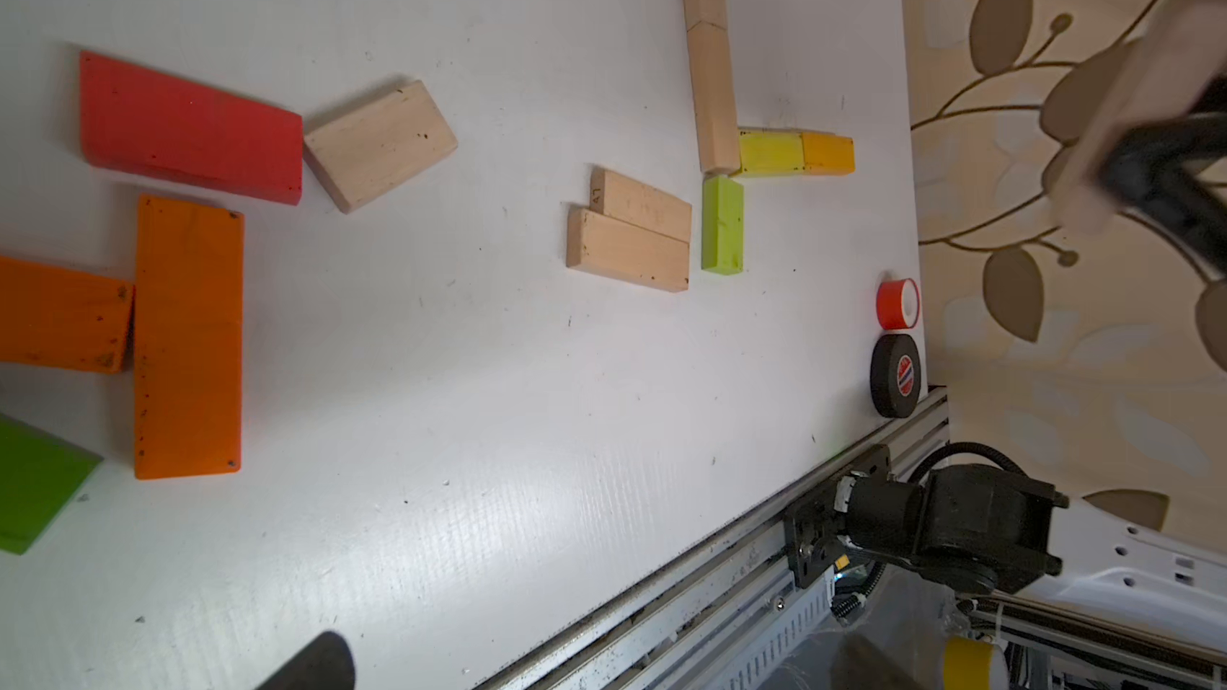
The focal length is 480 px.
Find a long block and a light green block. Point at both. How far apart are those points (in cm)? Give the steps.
Long block: pixel (164, 127), depth ~ 16.1 cm
Light green block: pixel (721, 229), depth ~ 33.9 cm
Offset in the image plane ~ 23.5 cm
Depth offset = 33.9 - 16.1 = 17.8 cm
Total distance = sqrt(offset in the image plane**2 + depth offset**2) = sqrt(23.5**2 + 17.8**2) = 29.5 cm
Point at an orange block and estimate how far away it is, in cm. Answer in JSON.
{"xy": [188, 319], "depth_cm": 16.4}
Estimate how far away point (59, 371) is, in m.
0.15
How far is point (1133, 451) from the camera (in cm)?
53.1
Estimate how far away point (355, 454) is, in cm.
20.8
